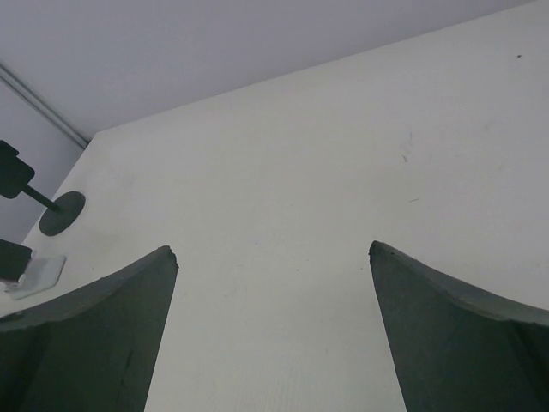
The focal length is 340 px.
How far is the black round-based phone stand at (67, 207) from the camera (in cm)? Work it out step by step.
Real size ~ 10.7 cm
Edge pixels: (44, 233), (80, 193)
Apparent size = sqrt((80 - 44)**2 + (233 - 193)**2) = 54 px
Distance from the camera = focal length * real size / apparent size = 340 * 10.7 / 54 = 67.4 cm
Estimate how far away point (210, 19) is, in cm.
62.7
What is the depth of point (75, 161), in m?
0.94
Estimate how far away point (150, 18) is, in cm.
64.2
